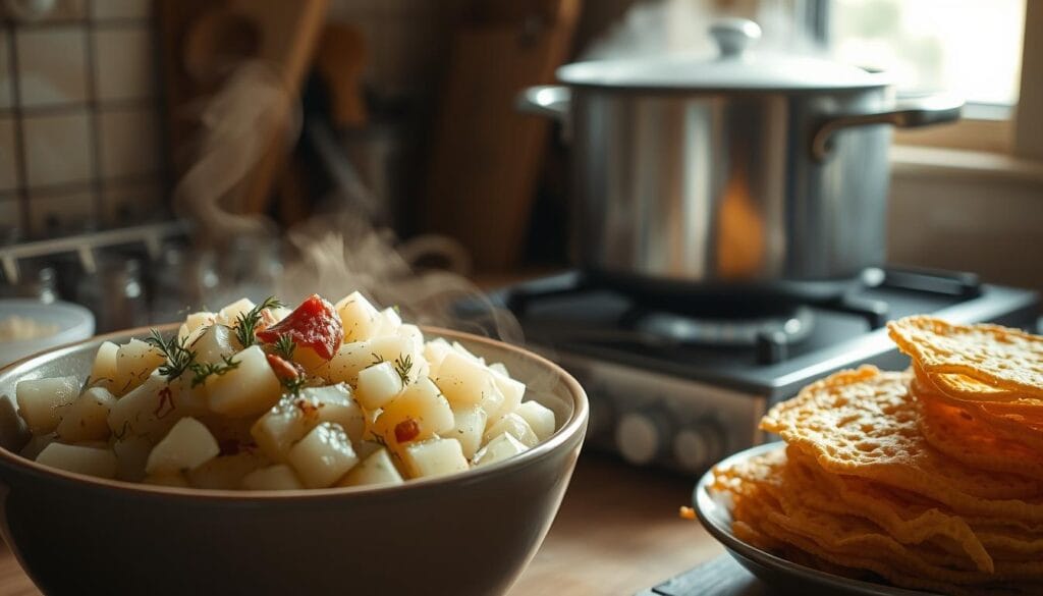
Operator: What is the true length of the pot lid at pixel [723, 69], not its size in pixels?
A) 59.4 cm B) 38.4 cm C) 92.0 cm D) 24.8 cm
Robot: D
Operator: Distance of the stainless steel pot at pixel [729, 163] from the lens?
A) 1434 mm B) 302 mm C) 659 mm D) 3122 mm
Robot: A
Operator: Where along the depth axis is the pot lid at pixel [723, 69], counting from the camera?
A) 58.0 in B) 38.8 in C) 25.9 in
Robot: A
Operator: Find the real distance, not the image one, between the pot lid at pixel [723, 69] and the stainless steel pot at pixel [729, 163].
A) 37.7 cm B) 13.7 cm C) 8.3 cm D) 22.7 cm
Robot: C
